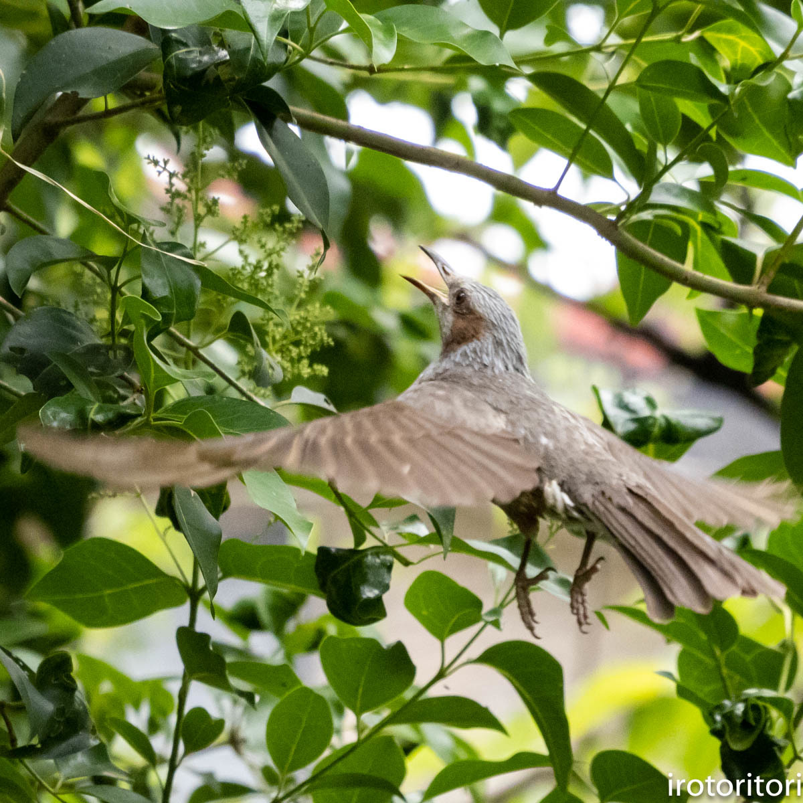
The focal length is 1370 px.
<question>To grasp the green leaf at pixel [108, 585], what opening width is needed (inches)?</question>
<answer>1.7 in</answer>
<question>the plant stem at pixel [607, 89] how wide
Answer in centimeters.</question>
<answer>0.3 cm</answer>
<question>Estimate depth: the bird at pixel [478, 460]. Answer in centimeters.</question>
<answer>61.7 cm</answer>
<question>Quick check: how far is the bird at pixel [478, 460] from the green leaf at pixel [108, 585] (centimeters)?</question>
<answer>19.5 cm</answer>
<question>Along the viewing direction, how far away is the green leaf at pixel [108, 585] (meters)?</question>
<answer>0.667 m</answer>
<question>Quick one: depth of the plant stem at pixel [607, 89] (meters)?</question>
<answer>0.642 m</answer>
